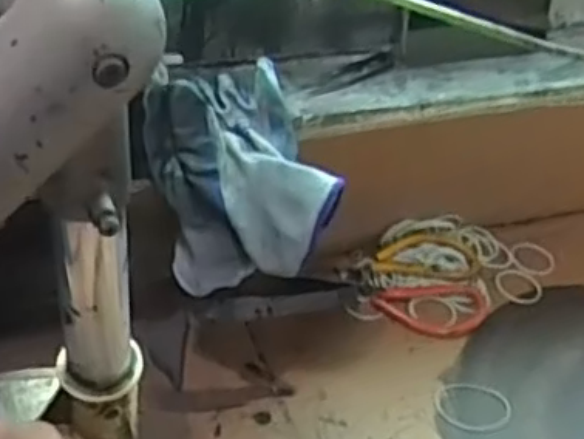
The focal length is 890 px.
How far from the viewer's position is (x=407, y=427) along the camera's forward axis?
0.72 metres

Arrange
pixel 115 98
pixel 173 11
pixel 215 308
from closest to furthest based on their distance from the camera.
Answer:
pixel 115 98
pixel 215 308
pixel 173 11

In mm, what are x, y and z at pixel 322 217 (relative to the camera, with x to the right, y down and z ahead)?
(21, -2, 620)

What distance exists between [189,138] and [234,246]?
8.5cm

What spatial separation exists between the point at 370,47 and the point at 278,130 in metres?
0.21

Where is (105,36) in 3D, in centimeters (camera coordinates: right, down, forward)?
(-5.4, -5.3, 25.5)

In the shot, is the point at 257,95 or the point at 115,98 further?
the point at 257,95

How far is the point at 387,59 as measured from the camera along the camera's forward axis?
83.9 centimetres

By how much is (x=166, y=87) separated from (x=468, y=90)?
1.056 ft

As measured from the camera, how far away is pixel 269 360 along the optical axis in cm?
75.3

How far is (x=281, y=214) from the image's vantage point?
2.052ft

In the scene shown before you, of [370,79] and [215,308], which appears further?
[370,79]

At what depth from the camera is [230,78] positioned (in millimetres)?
715

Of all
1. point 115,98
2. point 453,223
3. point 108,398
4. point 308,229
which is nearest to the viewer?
point 115,98

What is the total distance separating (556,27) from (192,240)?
48.9 cm

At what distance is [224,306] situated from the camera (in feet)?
2.16

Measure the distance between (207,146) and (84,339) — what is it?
0.856ft

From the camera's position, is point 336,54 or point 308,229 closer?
point 308,229

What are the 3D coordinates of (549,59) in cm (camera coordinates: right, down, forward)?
(24.3, -15.2, 85.7)

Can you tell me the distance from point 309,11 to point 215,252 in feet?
0.88

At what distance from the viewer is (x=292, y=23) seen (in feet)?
2.62

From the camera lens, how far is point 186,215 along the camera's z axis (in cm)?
63.4

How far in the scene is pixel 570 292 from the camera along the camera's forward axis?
2.890 feet
